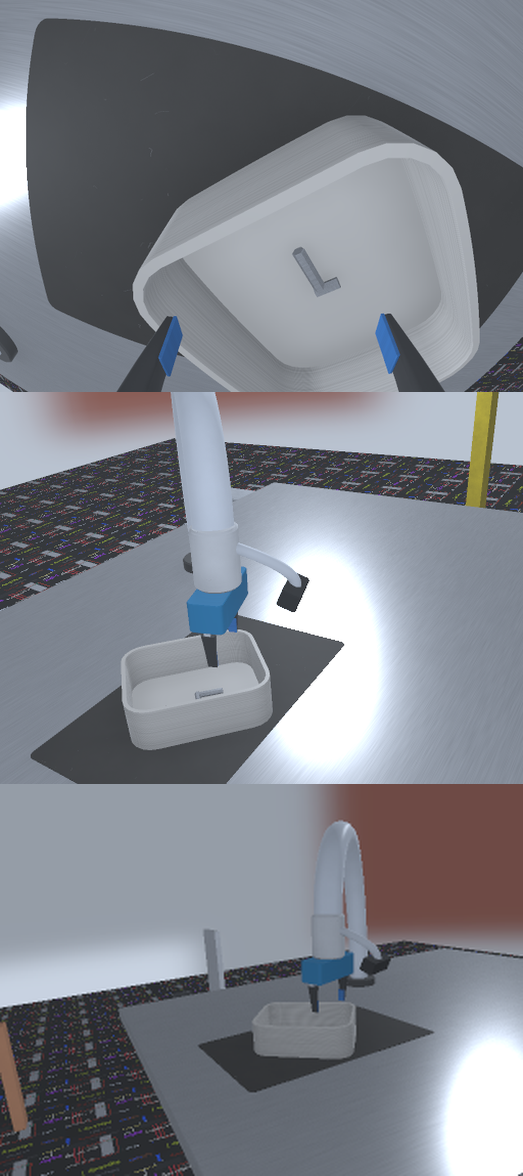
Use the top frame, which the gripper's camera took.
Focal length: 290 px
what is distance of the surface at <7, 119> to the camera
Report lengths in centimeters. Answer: 14.6
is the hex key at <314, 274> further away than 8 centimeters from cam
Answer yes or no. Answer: yes
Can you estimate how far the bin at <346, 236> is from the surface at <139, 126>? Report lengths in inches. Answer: 5.2
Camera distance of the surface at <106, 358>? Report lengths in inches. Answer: 9.7
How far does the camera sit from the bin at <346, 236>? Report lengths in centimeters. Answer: 16.6
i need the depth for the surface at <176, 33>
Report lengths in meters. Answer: 0.127
